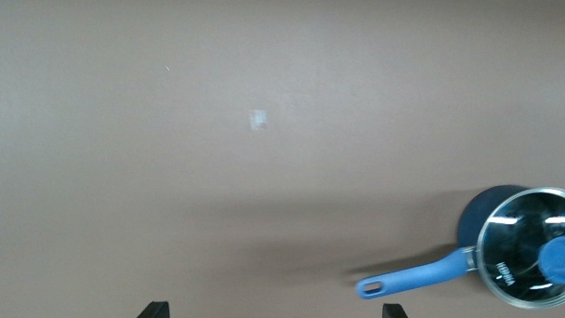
Would shifting the gripper slightly leftward, as seen by the camera, bring it nearer to the handle?
=> no
Does hugging the left side of the frame give less or more clearance from the handle than hugging the right side?
=> more
